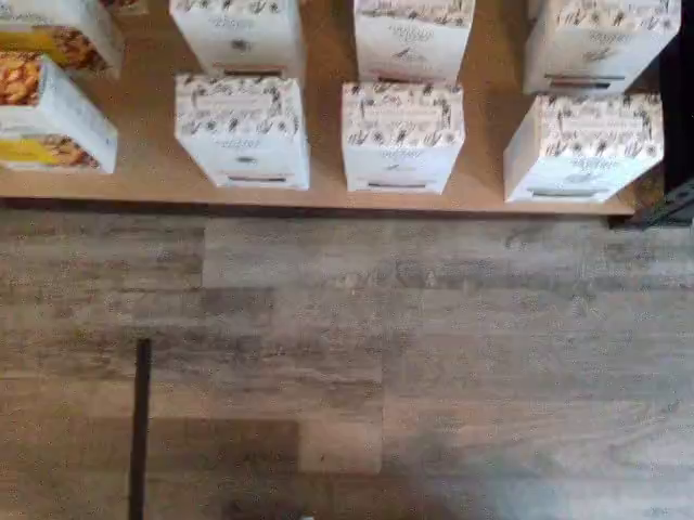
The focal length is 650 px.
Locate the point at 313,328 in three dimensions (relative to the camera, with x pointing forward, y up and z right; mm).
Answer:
(870, -76, -57)

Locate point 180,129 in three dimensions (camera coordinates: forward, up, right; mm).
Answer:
(653, 142, -175)

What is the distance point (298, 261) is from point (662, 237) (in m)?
0.49

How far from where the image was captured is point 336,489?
0.84 metres

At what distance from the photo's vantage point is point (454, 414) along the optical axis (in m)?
0.85

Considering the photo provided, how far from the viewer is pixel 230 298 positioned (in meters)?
0.88

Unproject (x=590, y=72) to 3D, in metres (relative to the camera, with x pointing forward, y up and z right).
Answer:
(0.764, 0.232, 0.272)

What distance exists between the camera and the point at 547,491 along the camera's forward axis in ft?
2.73

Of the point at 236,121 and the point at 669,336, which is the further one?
the point at 669,336

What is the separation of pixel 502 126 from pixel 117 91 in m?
0.50

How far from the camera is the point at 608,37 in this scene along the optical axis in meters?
0.69

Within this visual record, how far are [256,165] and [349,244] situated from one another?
199mm

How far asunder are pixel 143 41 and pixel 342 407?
21.68 inches

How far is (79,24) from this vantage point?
760 millimetres

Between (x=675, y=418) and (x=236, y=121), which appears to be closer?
(x=236, y=121)

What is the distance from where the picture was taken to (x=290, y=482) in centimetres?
83.9

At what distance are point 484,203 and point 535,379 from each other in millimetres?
240

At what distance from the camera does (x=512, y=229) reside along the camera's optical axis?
34.99 inches

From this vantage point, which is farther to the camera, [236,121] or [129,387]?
[129,387]

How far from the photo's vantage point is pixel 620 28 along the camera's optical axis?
67.4 centimetres

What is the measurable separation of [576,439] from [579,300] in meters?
0.18
